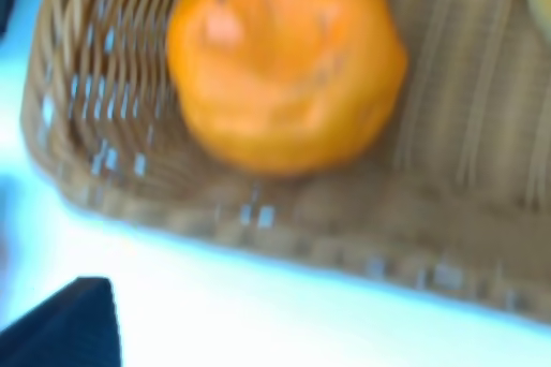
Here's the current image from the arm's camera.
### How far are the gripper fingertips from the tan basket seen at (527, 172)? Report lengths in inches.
Estimated at 5 inches.

